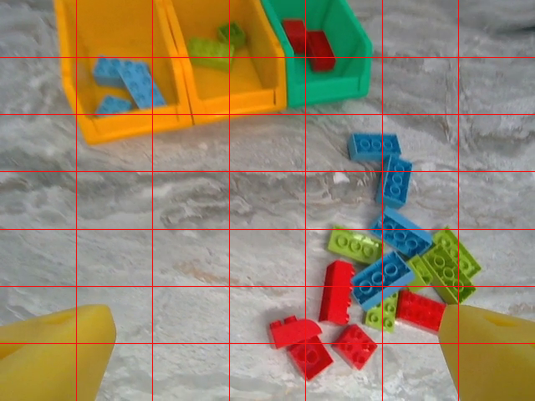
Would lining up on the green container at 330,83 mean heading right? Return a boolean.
true
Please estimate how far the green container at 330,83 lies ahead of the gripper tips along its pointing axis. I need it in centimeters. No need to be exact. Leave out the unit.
38
